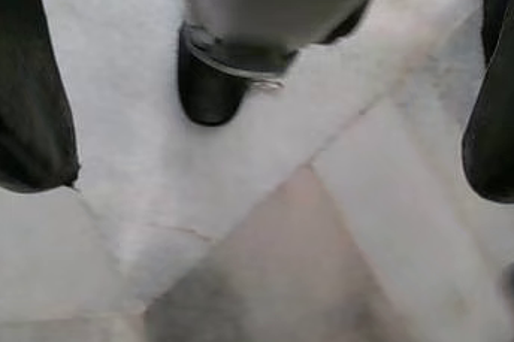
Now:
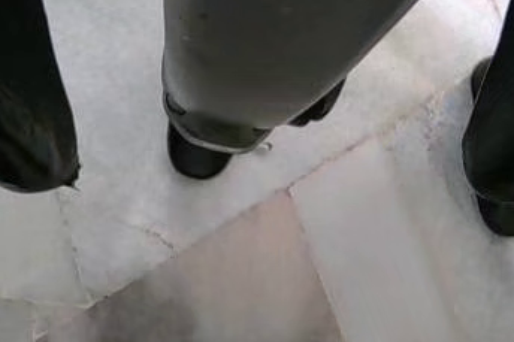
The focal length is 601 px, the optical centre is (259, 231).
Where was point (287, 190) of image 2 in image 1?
[309, 165]
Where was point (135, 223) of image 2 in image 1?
[169, 224]
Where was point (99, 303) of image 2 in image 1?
[150, 306]
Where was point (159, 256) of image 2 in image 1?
[198, 251]
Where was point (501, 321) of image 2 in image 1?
out of view
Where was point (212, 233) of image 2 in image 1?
[245, 220]
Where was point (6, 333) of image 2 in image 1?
out of view
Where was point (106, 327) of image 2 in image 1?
[162, 327]
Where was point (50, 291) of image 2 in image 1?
[102, 304]
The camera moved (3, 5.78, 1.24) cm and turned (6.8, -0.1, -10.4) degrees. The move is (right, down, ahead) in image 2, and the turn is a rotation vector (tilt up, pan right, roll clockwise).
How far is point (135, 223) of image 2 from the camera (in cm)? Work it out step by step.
In image 1: (169, 224)
Lens distortion: small
With the camera's turn undone = (169, 224) rotated by (-6.8, 0.1, 10.4) degrees = (166, 279)
Disparity in y = 279 − 223 = 56 px
Pixels from centre = 279 − 231 = 48 px
Depth = (focal length × move down − pixels from centre × move ahead) ÷ disparity = (601 × 5.78 − 48 × 1.24) ÷ 56 = (3473.78 − 59.52) ÷ 56 = 3414.26 ÷ 56 = 61.0 cm
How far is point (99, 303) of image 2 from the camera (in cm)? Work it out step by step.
In image 1: (150, 306)
Lens distortion: small
With the camera's turn undone = (150, 306) rotated by (-6.8, 0.1, 10.4) degrees = (130, 358)
Disparity in y = 358 − 303 = 55 px
Pixels from centre = 358 − 231 = 127 px
Depth = (focal length × move down − pixels from centre × move ahead) ÷ disparity = (601 × 5.78 − 127 × 1.24) ÷ 55 = (3473.78 − 157.48) ÷ 55 = 3316.3 ÷ 55 = 60.3 cm
